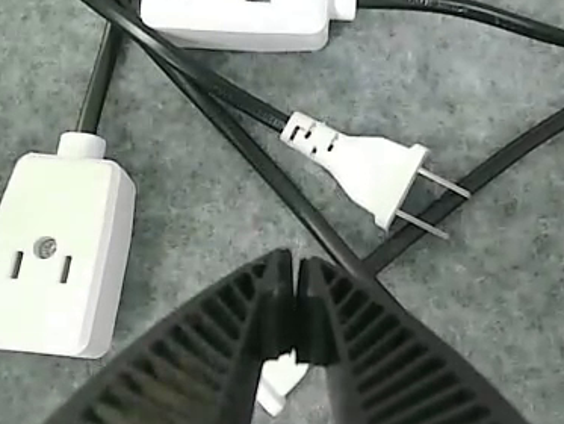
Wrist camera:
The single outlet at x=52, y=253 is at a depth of 7.0 inches.
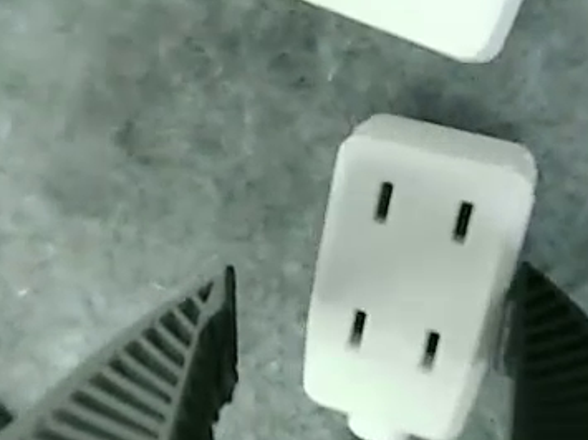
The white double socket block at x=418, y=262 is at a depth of 4.5 inches.
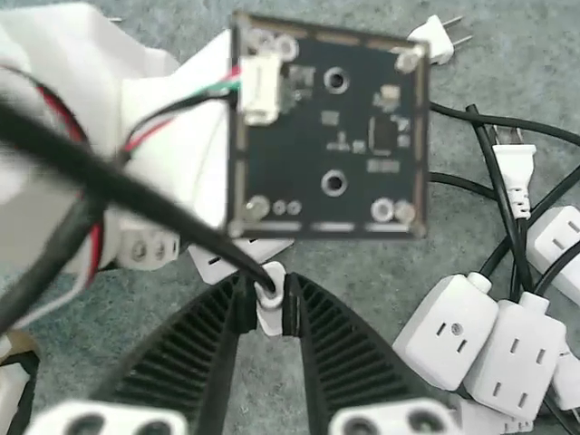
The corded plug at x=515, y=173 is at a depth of 8.5 inches.
